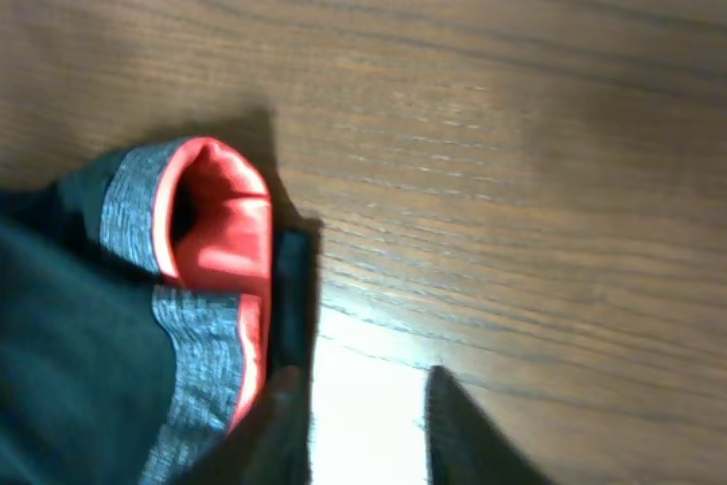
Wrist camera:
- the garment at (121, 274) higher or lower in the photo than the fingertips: higher
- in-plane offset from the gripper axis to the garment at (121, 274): left: 12 cm; down: 4 cm
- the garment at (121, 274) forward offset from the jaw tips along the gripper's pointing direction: 12 cm
